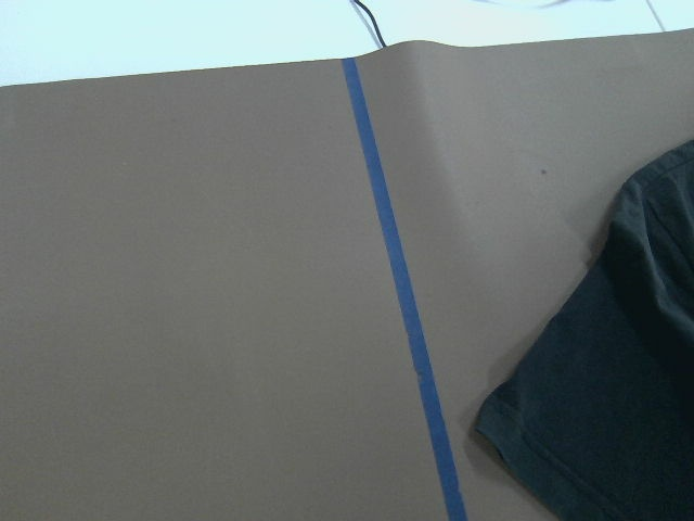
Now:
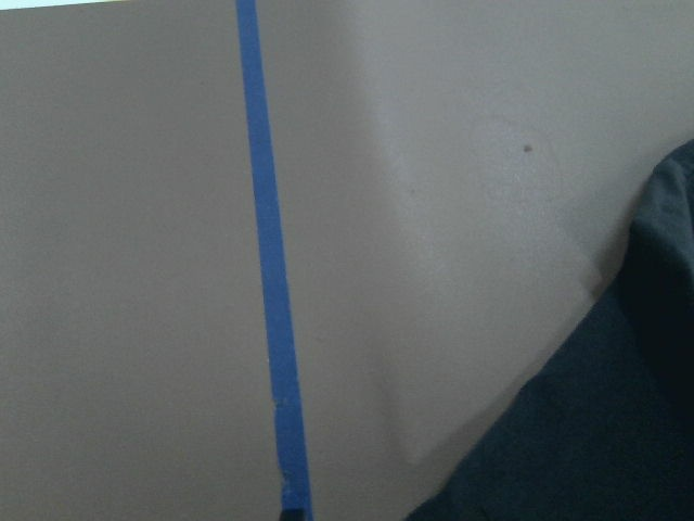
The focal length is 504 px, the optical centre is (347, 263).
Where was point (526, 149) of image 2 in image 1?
[543, 172]
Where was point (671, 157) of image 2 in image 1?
[633, 178]
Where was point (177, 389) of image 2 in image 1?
[348, 326]
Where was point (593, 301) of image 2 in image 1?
[587, 269]
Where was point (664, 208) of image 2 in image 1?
[629, 212]
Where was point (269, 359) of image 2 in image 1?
[400, 308]
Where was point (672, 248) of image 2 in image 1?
[635, 236]
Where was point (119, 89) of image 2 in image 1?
[274, 132]
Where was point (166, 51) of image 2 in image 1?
[300, 104]
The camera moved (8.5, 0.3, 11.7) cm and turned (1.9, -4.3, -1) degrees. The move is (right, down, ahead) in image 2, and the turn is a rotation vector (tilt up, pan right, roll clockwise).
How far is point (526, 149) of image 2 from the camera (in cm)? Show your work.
In image 1: (543, 172)
Lens distortion: small
With the camera's turn undone = (543, 172) rotated by (-1.9, 4.3, 1) degrees = (588, 190)
Shift in x = 588 - 526 = 62 px
Pixels from centre = 588 - 347 = 241 px
Depth = (focal length * move right - pixels from centre * move ahead) / shift = (504 * 8.5 - 241 * 11.7) / 62 = (4284 - 2819.7) / 62 = 1464.3 / 62 = 23.6 cm
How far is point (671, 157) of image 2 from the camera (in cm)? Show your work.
In image 1: (633, 178)
Lens distortion: small
With the camera's turn undone = (633, 178) rotated by (-1.9, 4.3, 1) degrees = (685, 197)
Shift in y = 197 - 157 = 40 px
Pixels from centre = 197 - 263 = -66 px
Depth = (focal length * move down - pixels from centre * move ahead) / shift = (504 * 0.3 - (-66) * 11.7) / 40 = (151.2 - (-772.2)) / 40 = 923.4 / 40 = 23.1 cm
